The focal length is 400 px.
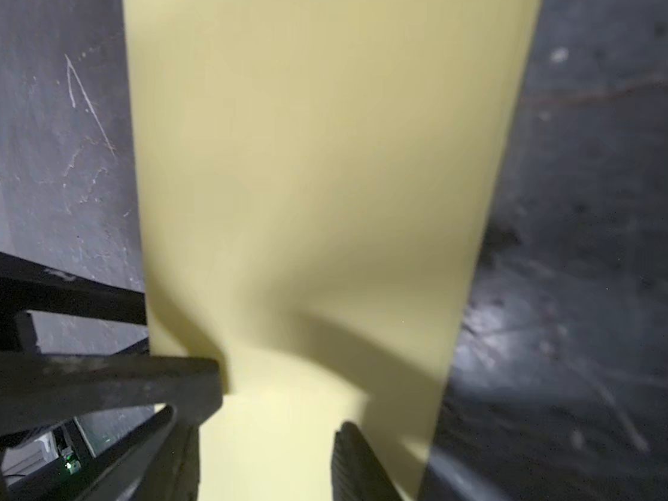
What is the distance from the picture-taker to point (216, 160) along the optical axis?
97 millimetres

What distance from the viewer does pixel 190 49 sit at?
91 mm

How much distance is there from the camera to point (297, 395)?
11.0 cm

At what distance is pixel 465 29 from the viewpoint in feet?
0.20

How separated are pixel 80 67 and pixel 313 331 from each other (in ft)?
0.55

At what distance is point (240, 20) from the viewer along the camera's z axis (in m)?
0.08

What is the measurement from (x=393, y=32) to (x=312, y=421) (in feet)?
0.29

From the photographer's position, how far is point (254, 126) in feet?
0.29

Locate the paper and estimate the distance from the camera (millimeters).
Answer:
[325,128], 79 millimeters

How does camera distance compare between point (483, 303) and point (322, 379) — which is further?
point (322, 379)

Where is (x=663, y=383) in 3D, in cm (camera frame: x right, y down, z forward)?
(4.2, 1.6, 6.2)

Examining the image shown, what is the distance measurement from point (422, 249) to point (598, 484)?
0.134ft

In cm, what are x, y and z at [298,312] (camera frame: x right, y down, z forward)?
(-0.9, 1.4, 10.0)

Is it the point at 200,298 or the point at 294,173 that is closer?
the point at 294,173

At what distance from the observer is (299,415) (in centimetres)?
11.2

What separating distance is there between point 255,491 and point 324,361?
6.2 cm

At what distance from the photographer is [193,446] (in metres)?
0.09

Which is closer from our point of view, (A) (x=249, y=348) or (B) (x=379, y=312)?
(B) (x=379, y=312)
